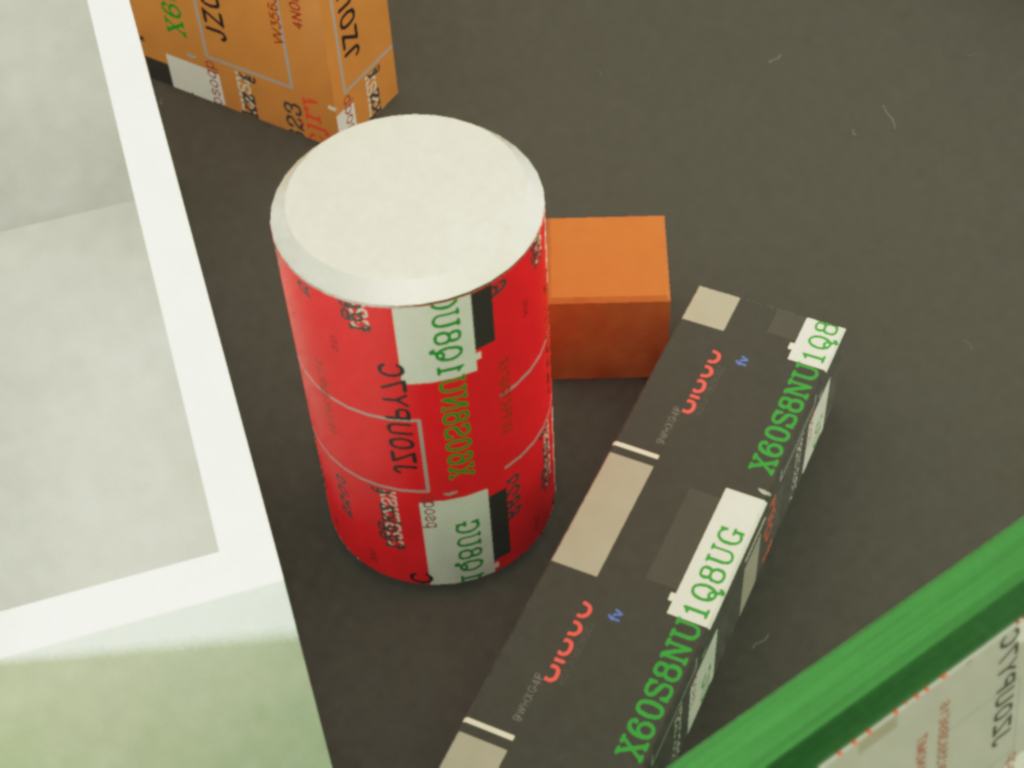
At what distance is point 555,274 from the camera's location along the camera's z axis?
19.57 inches

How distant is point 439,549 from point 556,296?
8.8 cm

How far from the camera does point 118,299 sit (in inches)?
21.41

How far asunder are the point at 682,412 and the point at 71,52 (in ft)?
0.744

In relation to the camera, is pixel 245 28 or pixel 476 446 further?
pixel 245 28

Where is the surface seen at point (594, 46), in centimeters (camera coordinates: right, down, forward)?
(3.1, -12.7, 62.6)

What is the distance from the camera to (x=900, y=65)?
611mm

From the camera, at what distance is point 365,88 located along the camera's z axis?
590mm

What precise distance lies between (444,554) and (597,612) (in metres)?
0.053

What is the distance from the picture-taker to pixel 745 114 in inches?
23.49

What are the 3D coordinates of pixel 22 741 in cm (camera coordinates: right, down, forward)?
(-8.2, 6.0, 27.7)

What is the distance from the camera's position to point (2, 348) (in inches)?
20.93

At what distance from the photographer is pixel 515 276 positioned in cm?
38.9

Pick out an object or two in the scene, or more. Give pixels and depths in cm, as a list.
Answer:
- cube (607, 296): 49.0 cm

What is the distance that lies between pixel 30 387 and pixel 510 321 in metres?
0.195

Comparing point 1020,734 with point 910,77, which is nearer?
point 1020,734

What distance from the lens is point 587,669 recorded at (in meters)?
0.410

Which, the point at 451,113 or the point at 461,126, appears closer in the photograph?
the point at 461,126
